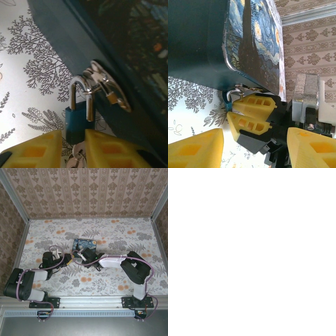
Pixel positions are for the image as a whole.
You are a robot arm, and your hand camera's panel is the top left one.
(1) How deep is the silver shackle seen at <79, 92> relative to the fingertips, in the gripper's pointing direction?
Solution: about 27 mm
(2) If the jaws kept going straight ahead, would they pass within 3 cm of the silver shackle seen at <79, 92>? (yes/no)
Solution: yes
